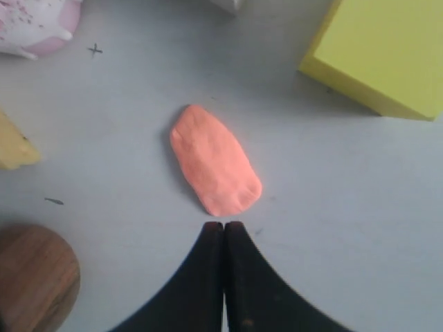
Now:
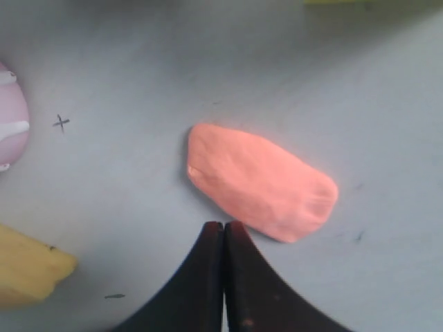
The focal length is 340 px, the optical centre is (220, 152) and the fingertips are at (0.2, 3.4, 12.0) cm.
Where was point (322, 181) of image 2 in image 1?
[255, 182]
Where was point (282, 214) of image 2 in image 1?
[221, 191]
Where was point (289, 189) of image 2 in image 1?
[234, 177]
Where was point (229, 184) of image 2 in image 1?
[197, 154]
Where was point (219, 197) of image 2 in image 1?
[185, 161]
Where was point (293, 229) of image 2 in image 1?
[222, 206]
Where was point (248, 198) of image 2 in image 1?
[204, 170]
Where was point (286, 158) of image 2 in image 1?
[241, 156]
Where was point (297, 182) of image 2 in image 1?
[241, 174]
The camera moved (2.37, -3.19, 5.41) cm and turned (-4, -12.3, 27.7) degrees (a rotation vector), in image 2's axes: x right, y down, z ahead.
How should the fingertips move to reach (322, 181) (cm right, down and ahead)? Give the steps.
Match in image 1: (255, 182)
Lens distortion: small
With the camera's turn undone = (255, 182) rotated by (4, 12.3, -27.7) degrees = (333, 121)
Disparity in y = 121 - 181 = -60 px
Pixels from centre = 121 - 152 = -31 px
Depth = (focal length * move down - pixels from centre * move ahead) / disparity = (340 * (-3.19) - (-31) * 5.41) / (-60) = (-1084.6 - (-167.71)) / (-60) = -916.89 / (-60) = 15.3 cm
Right of the camera = (x - centre x) * depth / focal length = (322 - 220) * 15.3 / 340 = 4.6 cm
Down from the camera = (y - centre y) * depth / focal length = (181 - 152) * 15.3 / 340 = 1.3 cm
Offset = (right, down, depth) - fingertips = (4.6, 1.3, 15.3) - (0.2, 3.4, 12.0) = (4.4, -2.1, 3.3) cm
Would closing now pinch that exact spot? no
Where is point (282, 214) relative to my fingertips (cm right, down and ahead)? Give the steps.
Match in image 1: (221, 191)
Lens distortion: small
With the camera's turn undone = (221, 191) rotated by (4, 12.3, -27.7) degrees = (305, 146)
Disparity in y = 146 - 214 = -68 px
Pixels from centre = 146 - 152 = -6 px
Depth = (focal length * move down - pixels from centre * move ahead) / disparity = (340 * (-3.19) - (-6) * 5.41) / (-68) = (-1084.6 - (-32.46)) / (-68) = -1052.14 / (-68) = 15.5 cm
Right of the camera = (x - centre x) * depth / focal length = (282 - 220) * 15.5 / 340 = 2.8 cm
Down from the camera = (y - centre y) * depth / focal length = (214 - 152) * 15.5 / 340 = 2.8 cm
Offset = (right, down, depth) - fingertips = (2.8, 2.8, 15.5) - (0.2, 3.4, 12.0) = (2.6, -0.6, 3.5) cm
Would closing now pinch that exact spot? no
